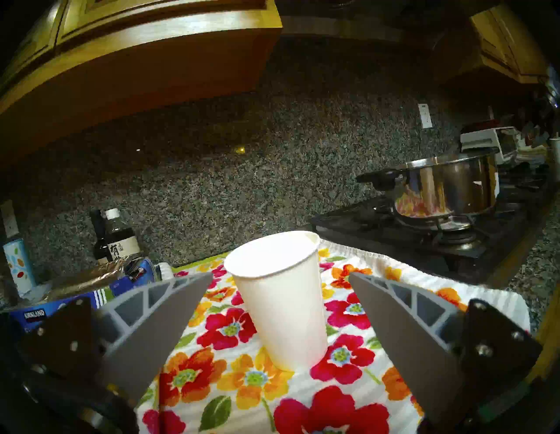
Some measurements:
Guess how far the cup @ (282, 309) is from the lens.
152 mm.

Please tell me how long the cup @ (282, 309) is.
124 mm.

Width across the cup @ (282, 309), please.
64 mm.

